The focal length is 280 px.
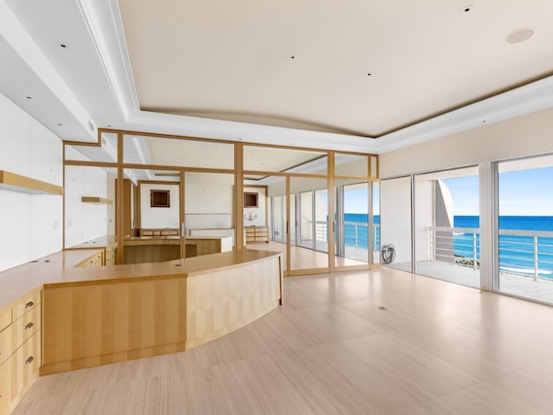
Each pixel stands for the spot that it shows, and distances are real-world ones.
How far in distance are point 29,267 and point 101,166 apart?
7.62ft

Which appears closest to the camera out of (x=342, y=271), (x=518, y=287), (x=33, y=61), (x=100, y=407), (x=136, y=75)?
(x=100, y=407)

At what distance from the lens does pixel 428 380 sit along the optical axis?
231 cm

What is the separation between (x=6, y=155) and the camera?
2.81 metres

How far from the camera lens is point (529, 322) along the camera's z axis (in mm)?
3610

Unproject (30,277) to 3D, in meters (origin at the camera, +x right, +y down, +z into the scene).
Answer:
(-2.22, 0.63, 2.51)

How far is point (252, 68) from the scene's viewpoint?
367 cm

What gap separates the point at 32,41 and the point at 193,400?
3.12m

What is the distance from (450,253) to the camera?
7.33 metres

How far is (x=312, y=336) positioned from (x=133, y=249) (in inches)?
172

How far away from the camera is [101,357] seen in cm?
246

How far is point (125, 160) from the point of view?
19.1 ft

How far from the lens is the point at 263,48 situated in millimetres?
3232

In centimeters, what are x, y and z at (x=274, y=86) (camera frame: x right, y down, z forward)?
(-3, -179, 420)

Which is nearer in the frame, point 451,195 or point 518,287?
point 518,287

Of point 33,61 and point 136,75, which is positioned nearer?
point 33,61

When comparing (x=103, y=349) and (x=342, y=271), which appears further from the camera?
(x=342, y=271)

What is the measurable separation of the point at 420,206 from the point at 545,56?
440cm

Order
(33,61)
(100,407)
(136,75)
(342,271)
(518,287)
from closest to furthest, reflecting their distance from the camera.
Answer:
(100,407)
(33,61)
(136,75)
(518,287)
(342,271)

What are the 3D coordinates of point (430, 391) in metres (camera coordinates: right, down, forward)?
(1.15, 1.38, 2.18)

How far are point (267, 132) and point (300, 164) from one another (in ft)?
6.25

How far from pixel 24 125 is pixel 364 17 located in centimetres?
386

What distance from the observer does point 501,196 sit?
16.0ft
